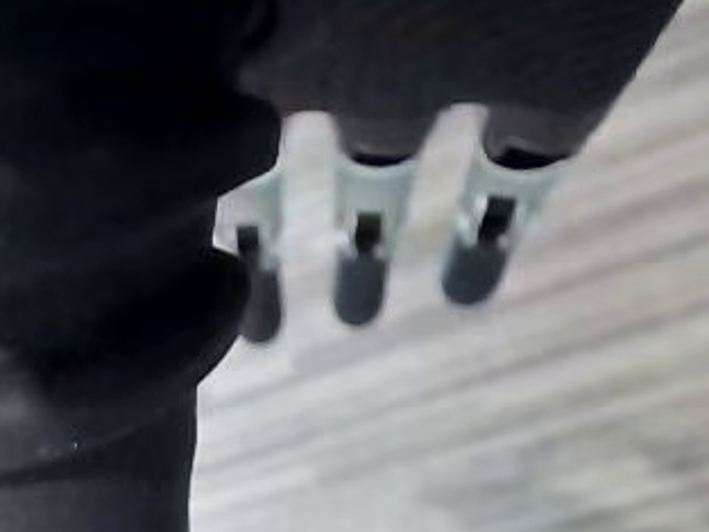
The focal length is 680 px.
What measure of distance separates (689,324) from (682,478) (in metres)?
0.110

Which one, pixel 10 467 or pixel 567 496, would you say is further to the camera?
pixel 567 496

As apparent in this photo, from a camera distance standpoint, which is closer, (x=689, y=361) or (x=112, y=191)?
(x=112, y=191)

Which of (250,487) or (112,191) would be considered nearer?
(112,191)

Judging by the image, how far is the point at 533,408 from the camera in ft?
1.655

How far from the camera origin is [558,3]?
7.4 cm

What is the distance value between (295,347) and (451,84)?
19.03 inches

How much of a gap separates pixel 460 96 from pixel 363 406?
454mm

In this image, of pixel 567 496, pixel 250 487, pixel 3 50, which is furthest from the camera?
pixel 250 487

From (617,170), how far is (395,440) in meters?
0.268

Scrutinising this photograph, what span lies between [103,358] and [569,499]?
480 mm

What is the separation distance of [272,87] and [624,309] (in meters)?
0.496

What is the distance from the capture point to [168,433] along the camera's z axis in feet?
0.206

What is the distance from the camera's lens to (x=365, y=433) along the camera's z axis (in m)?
0.522

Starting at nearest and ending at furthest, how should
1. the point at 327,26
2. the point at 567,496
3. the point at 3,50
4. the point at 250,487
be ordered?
the point at 3,50, the point at 327,26, the point at 567,496, the point at 250,487

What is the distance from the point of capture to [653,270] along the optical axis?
530 millimetres

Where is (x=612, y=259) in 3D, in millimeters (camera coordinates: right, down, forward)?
(192, -2, 540)

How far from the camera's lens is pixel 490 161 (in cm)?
13.5

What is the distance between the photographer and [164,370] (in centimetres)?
5.7

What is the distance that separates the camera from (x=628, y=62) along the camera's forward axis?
119 millimetres

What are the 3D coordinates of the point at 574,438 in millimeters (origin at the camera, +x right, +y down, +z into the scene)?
(157, 124, 490)

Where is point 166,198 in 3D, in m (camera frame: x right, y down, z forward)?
(-0.014, -0.005, 0.051)

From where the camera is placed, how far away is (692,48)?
1.957 ft
